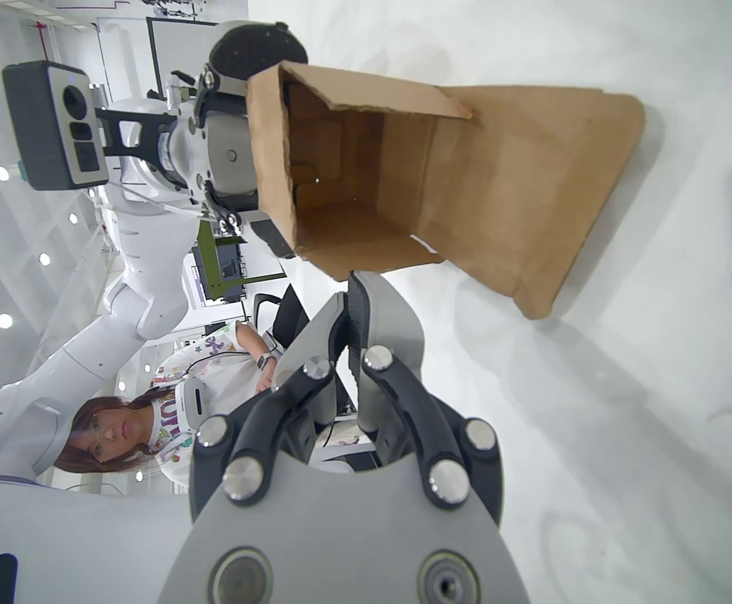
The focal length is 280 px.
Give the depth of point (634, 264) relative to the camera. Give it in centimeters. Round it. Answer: 8
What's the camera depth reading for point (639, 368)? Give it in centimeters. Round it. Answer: 8
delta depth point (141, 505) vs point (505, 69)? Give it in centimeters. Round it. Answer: 24
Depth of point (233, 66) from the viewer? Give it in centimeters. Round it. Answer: 15
